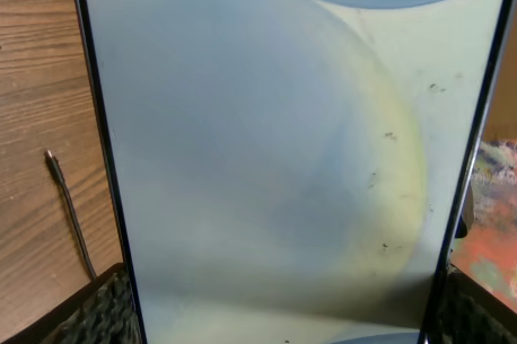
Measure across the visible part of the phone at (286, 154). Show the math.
Real span: about 7.7 cm
Edges: (104, 154), (474, 154)
Apparent span = 474 - 104 = 370 px
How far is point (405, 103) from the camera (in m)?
0.071
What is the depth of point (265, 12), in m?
0.065
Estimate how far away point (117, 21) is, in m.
0.066
